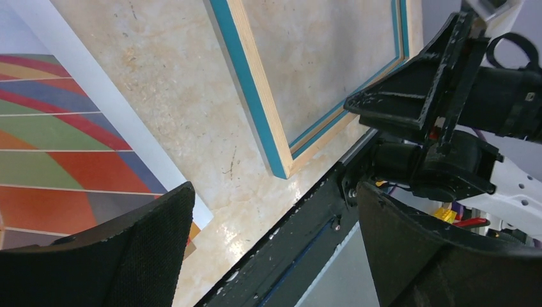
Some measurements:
> Estimate how far from the lens the spot at (0,175) is. (in millimetres) Just the number.
145
> Range to the spot at (215,290) (millimetres)? Just the number.
267
> Quick one: depth of the spot at (528,223) (millimetres)? Just the number.
331
> Need depth of the spot at (212,121) from the camera. (in millimetres) Just the number.
236
